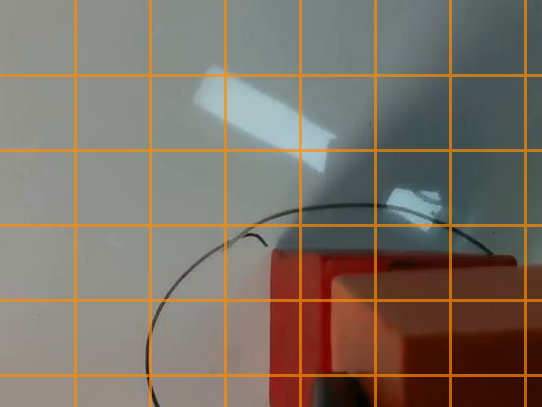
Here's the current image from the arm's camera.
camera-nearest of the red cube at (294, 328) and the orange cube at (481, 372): The orange cube
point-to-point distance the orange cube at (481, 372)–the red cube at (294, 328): 3.6 inches
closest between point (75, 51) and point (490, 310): Point (490, 310)
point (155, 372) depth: 8.1 inches
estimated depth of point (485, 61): 9.1 inches
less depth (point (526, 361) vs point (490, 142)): Point (526, 361)
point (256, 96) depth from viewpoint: 8.5 inches
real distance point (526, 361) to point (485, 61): 6.2 inches
